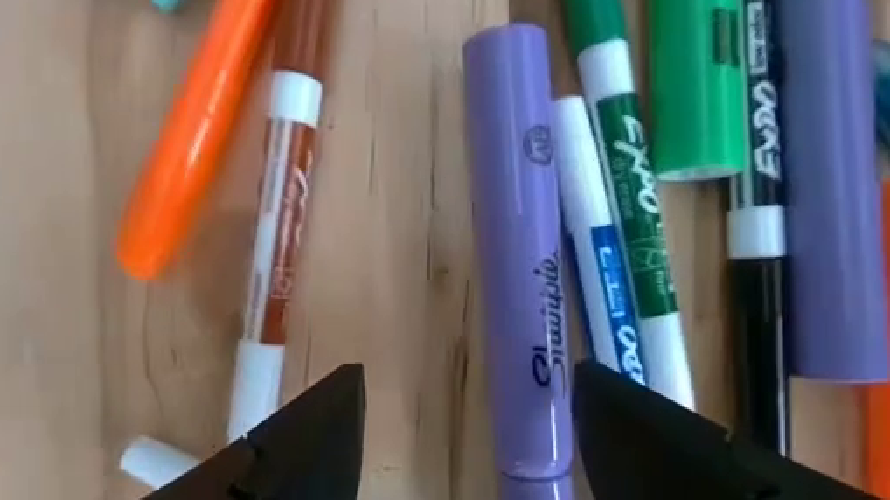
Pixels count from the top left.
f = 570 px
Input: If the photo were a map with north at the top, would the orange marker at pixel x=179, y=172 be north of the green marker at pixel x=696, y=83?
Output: no
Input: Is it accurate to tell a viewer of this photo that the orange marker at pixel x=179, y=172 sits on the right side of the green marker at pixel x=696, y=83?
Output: no
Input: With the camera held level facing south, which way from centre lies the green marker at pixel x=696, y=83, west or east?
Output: west
